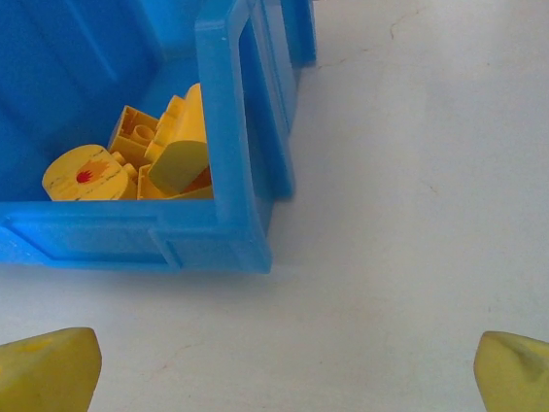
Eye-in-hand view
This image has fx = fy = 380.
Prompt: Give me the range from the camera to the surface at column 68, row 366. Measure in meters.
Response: 0.082 meters.

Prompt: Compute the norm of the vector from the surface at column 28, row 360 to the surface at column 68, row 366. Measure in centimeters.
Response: 1.0 centimeters.

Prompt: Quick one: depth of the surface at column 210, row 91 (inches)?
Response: 4.7 inches.

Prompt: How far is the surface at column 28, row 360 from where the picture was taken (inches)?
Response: 2.9 inches.

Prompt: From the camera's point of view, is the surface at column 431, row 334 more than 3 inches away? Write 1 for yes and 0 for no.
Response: 1

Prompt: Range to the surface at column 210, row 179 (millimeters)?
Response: 174 millimeters.

